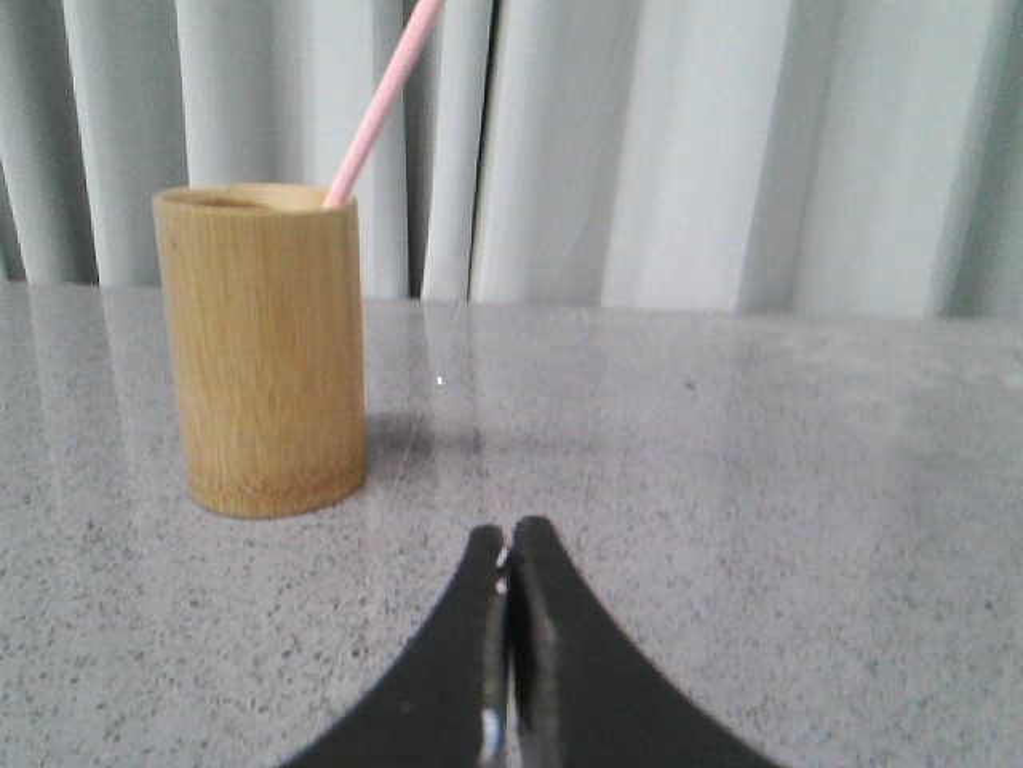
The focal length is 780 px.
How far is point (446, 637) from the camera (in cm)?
8.1
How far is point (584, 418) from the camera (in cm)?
45.2
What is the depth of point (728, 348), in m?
0.586
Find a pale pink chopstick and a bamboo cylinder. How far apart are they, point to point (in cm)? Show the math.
Pale pink chopstick: pixel (381, 104), depth ≈ 30.6 cm
Bamboo cylinder: pixel (267, 346), depth ≈ 31.0 cm
Offset in the image plane ≈ 10.4 cm
Depth offset = 31.0 - 30.6 = 0.4 cm
Distance = √(offset in the image plane² + depth offset²) = √(10.4² + 0.4²) = 10.4 cm
